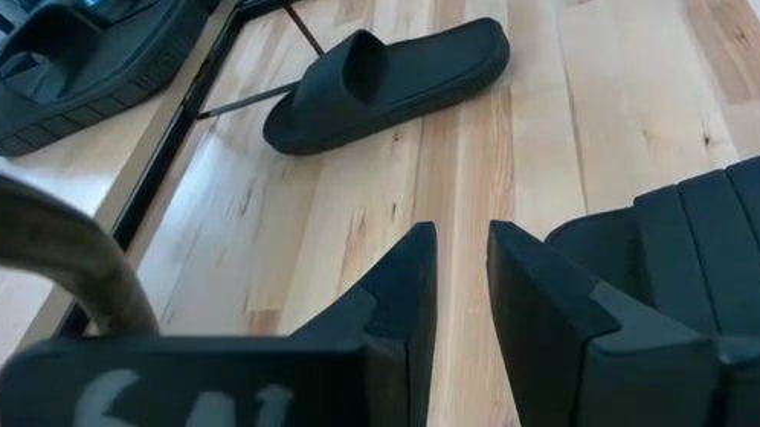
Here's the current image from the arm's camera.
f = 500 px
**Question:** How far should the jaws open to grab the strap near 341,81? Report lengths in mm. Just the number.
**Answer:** 102

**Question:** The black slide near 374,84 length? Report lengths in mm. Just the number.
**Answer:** 243

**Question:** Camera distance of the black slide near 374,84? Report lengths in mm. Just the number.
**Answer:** 450

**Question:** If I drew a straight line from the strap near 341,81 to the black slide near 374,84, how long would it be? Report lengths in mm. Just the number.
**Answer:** 37

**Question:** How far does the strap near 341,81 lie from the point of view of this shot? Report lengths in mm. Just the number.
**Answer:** 424

